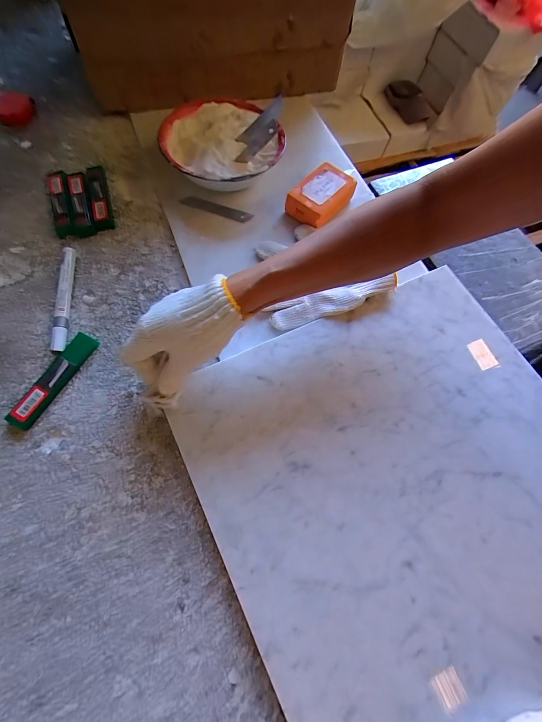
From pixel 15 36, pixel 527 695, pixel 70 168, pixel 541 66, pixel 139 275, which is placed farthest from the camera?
pixel 541 66

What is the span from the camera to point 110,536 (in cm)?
28.2

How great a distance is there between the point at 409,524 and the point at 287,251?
27.8 cm

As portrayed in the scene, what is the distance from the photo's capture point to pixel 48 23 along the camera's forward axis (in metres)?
0.58

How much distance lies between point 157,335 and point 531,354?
53.0 centimetres

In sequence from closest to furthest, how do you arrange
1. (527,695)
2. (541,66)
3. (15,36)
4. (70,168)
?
(527,695)
(70,168)
(15,36)
(541,66)

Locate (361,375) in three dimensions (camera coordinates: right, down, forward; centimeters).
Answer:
(10.1, 1.6, 33.6)

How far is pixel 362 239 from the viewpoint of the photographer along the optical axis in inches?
10.17

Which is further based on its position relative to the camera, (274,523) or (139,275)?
(139,275)

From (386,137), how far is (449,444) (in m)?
1.47

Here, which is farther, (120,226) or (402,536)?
(120,226)

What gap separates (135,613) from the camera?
0.857 feet

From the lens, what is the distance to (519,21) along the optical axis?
1.07m

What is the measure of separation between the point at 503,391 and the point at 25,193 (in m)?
0.67

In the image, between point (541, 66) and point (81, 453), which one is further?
point (541, 66)

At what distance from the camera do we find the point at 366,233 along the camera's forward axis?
10.15 inches

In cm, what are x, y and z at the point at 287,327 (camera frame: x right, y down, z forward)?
(2.0, -4.0, 36.0)

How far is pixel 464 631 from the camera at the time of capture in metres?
0.26

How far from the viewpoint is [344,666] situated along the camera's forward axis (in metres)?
0.24

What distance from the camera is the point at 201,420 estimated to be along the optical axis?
30.5cm

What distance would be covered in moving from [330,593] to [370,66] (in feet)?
5.76

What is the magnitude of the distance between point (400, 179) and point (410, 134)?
0.89m

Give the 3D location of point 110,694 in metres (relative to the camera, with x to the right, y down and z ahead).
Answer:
(-0.129, 0.268, 0.242)
